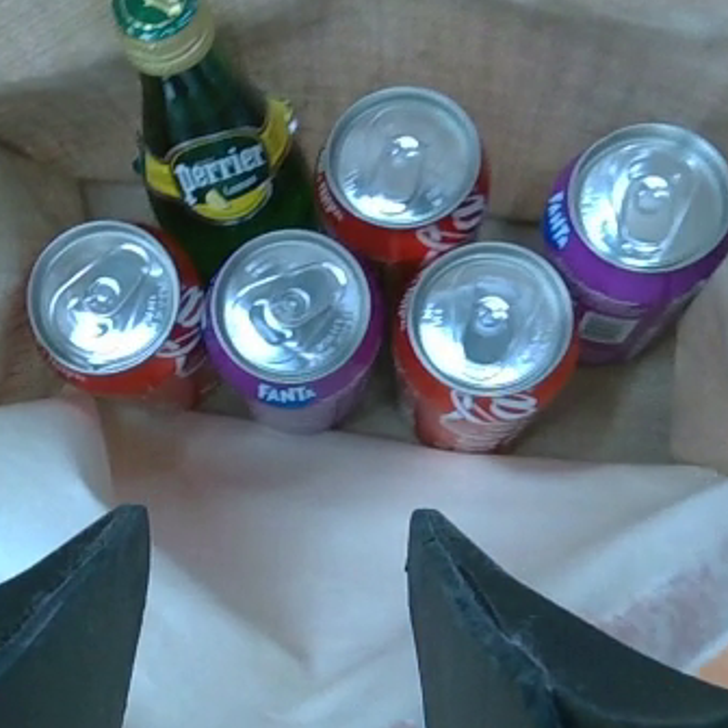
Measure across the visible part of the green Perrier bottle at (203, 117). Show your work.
Actual size: about 4.6 cm
Endpoints: (139, 143), (264, 93)
Apparent size = sqrt((264 - 139)^2 + (143 - 93)^2) = 135 px
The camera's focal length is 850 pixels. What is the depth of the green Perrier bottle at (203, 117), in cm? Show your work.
Depth = focal length * actual size / apparent size = 850 * 4.6 / 135 = 29.0 cm
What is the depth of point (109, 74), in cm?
27.9
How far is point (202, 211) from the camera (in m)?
0.30
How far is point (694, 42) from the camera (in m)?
0.24
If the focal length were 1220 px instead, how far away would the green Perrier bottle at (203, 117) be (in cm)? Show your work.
Depth = focal length * actual size / apparent size = 1220 * 4.6 / 135 = 41.6 cm
